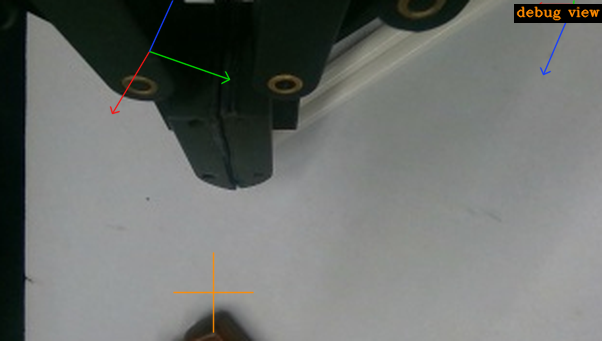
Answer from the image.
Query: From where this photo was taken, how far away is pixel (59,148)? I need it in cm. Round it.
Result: 12cm
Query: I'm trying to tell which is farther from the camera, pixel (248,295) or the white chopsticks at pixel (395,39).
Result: pixel (248,295)
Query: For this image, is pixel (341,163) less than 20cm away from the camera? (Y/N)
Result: Y
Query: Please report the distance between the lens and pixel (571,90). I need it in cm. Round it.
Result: 10cm
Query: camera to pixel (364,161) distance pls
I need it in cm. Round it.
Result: 11cm
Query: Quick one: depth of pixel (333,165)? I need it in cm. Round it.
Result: 11cm
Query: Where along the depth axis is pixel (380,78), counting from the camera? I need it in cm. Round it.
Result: 10cm
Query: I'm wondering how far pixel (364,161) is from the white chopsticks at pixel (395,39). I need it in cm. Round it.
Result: 3cm
